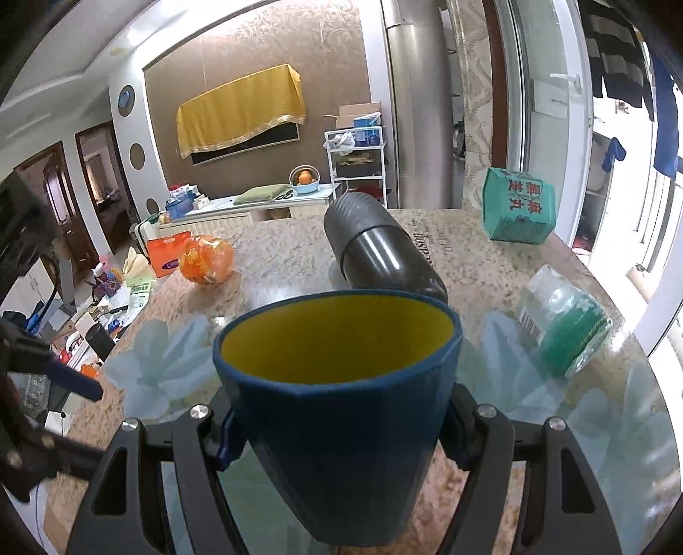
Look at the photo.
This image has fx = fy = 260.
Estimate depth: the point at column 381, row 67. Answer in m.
About 1.212 m from the camera.
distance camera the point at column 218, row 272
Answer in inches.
Roughly 12.2 in from the viewpoint.
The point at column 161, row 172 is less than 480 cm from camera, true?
Yes.
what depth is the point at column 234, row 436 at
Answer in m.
0.072 m, roughly.
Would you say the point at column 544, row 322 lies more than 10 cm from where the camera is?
Yes.
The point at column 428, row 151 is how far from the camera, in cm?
It's about 123.8 cm away.
